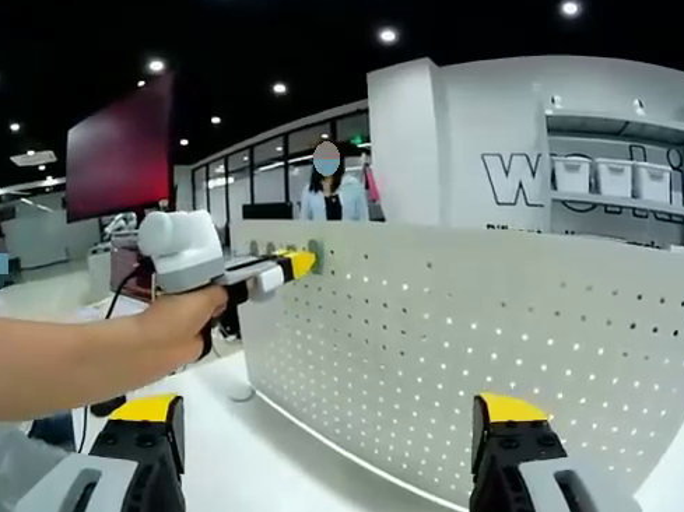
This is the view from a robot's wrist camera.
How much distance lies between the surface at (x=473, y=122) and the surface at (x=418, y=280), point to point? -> 2.68 m.
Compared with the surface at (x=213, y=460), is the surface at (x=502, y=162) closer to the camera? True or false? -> False.
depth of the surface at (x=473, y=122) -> 2.35 m.
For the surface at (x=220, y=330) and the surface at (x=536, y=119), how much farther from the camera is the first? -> 0.61 m.
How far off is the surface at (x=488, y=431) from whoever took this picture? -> 0.07 m.
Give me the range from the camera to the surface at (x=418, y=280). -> 0.29 m.
